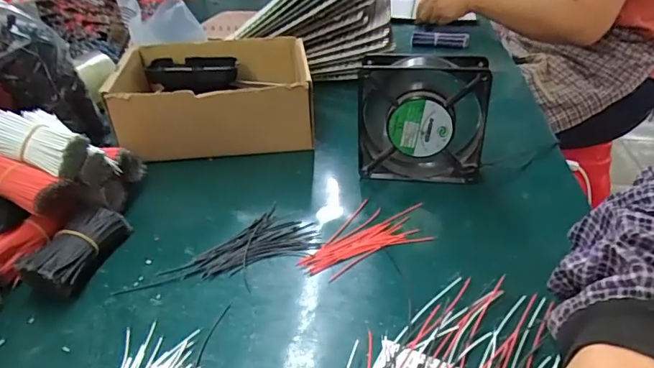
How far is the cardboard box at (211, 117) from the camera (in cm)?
60.9
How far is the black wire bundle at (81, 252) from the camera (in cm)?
39.7
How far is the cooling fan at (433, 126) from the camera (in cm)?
48.2
